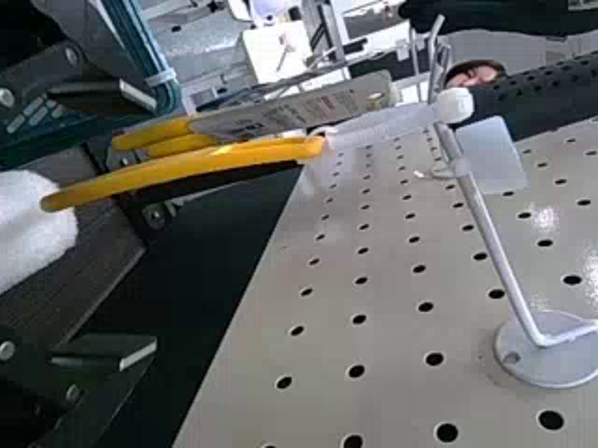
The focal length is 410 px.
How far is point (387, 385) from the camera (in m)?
0.141
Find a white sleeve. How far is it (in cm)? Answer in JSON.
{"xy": [25, 232], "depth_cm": 14.5}
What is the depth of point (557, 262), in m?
0.170
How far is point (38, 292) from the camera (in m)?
0.392
